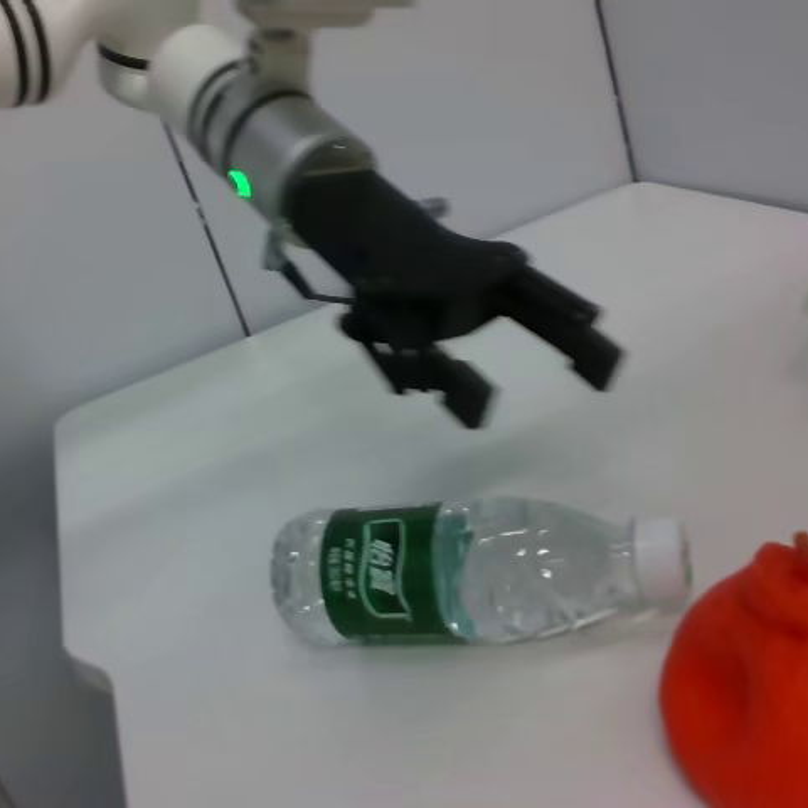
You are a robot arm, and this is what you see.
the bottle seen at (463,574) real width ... 61 mm.
